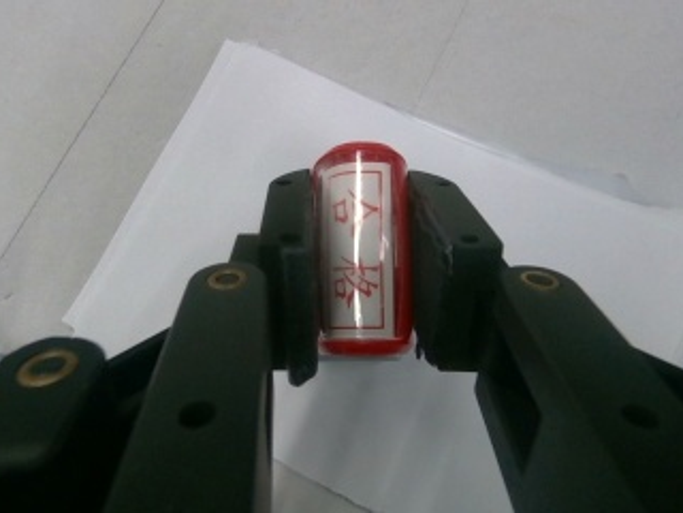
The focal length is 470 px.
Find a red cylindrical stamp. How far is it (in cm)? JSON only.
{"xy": [361, 257], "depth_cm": 10.3}
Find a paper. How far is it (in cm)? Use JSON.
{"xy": [609, 255], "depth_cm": 12.9}
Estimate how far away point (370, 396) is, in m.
0.12
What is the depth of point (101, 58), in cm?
14.9
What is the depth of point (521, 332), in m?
0.07
